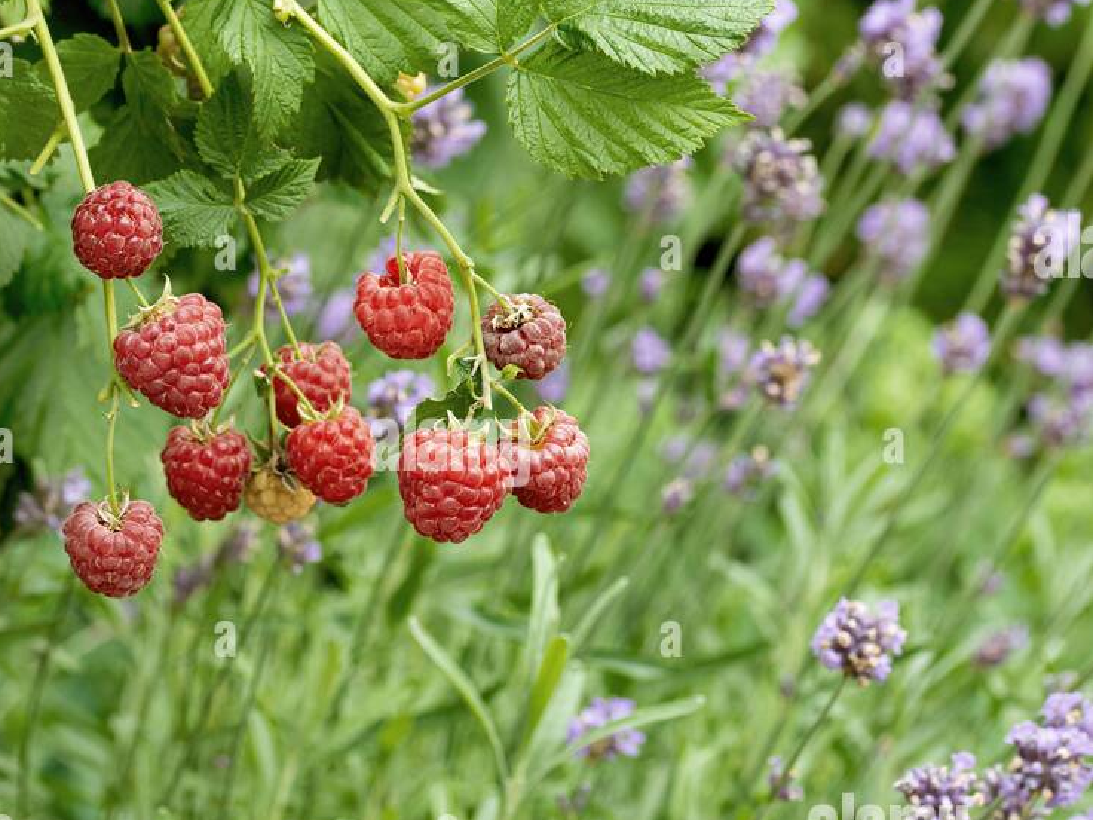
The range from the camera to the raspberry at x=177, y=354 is 57 cm.
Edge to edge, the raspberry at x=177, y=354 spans 2 cm.
